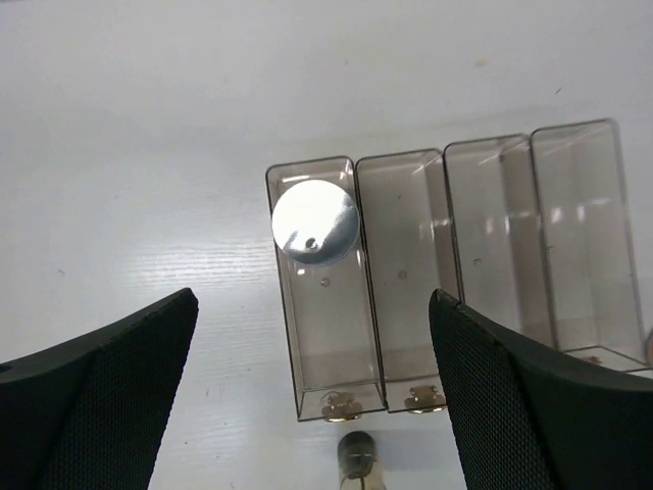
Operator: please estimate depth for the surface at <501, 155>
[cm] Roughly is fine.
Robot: Around 41 centimetres.
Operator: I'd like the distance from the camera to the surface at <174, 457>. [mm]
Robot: 418 millimetres from the camera.
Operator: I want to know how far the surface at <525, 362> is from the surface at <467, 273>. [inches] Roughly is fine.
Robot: 14 inches or so.
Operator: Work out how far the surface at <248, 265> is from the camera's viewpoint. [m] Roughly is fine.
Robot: The camera is 0.41 metres from the surface at <248, 265>.
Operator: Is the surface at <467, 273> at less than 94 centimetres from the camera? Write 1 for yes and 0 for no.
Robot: 1
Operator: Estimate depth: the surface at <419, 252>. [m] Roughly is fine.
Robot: It's 0.41 metres away.
